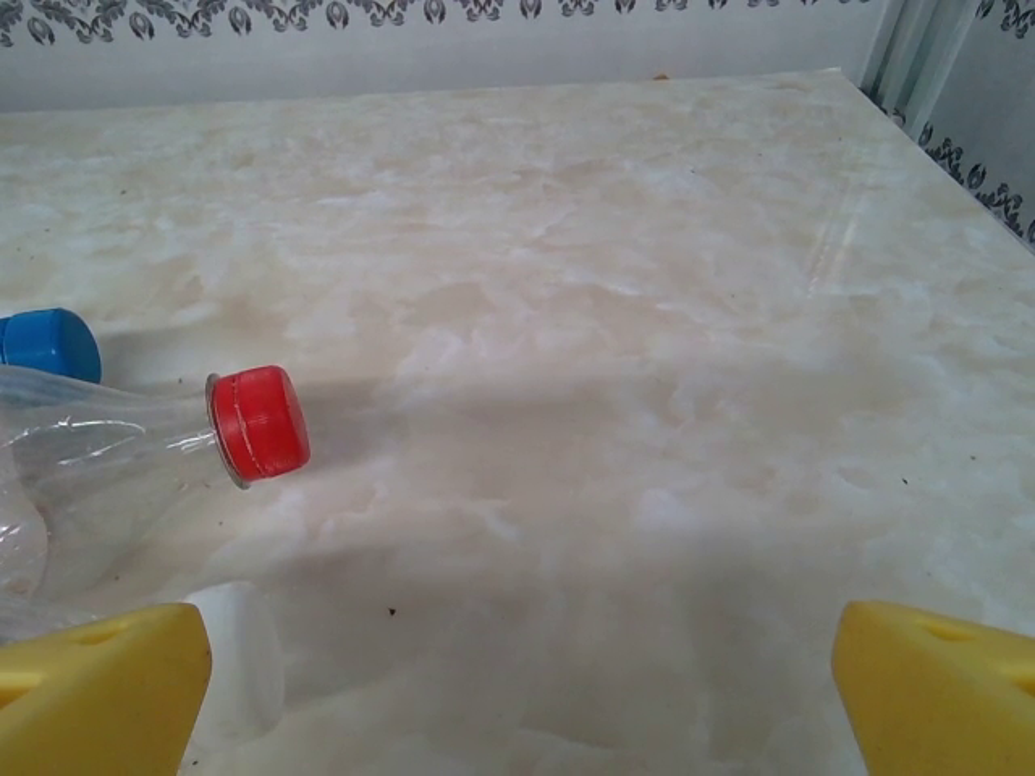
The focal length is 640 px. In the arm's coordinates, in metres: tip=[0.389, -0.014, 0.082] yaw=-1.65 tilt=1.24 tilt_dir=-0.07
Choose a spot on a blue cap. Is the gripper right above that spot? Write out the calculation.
Blue cap: at (49, 340)
Going straight down, the gripper lands at: (533, 771)
Error right in the image ≈ -0.145 m
Error up in the image ≈ 0.108 m
Image right, in the arm's axes = (cos(yaw), sin(yaw)) = (cos(-1.65), sin(-1.65)) = (-0.079, -0.997)
Image up, in the arm's axes = (-sin(yaw), cos(yaw)) = (0.997, -0.079)
Move = error right * image right + error up * image up = -0.145 * (-0.079, -0.997) + 0.108 * (0.997, -0.079) = (0.119, 0.136) m
New position = tip + move = (0.389, -0.014) + (0.119, 0.136) = (0.508, 0.122) m
Length of the move = sqrt(0.119^2 + 0.136^2) = 0.181 m
Lined up (within 0.02 m)? 0.181 >= 0.02, so no
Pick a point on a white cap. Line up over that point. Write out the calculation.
White cap: at (243, 707)
Going straight down, the gripper lands at: (533, 771)
Error right in the image ≈ -0.062 m
Error up in the image ≈ 0.007 m
Image right, in the arm's axes = (cos(yaw), sin(yaw)) = (cos(-1.65), sin(-1.65)) = (-0.079, -0.997)
Image up, in the arm's axes = (-sin(yaw), cos(yaw)) = (0.997, -0.079)
Move = error right * image right + error up * image up = -0.062 * (-0.079, -0.997) + 0.007 * (0.997, -0.079) = (0.012, 0.061) m
New position = tip + move = (0.389, -0.014) + (0.012, 0.061) = (0.401, 0.047) m
Length of the move = sqrt(0.012^2 + 0.061^2) = 0.062 m
Lined up before moving (within 0.02 m)? 0.062 >= 0.02, so no
